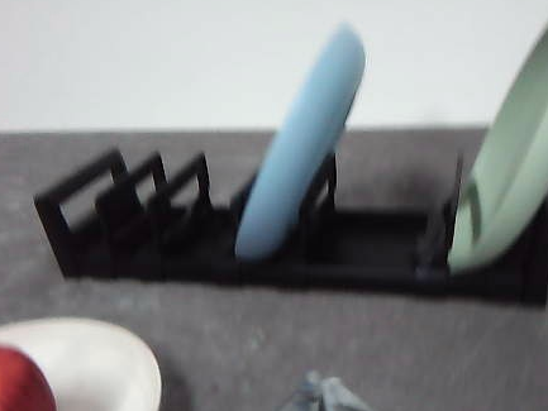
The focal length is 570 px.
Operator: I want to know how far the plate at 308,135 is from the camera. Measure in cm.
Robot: 35.6 centimetres
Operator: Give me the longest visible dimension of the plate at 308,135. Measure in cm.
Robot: 17.7 centimetres
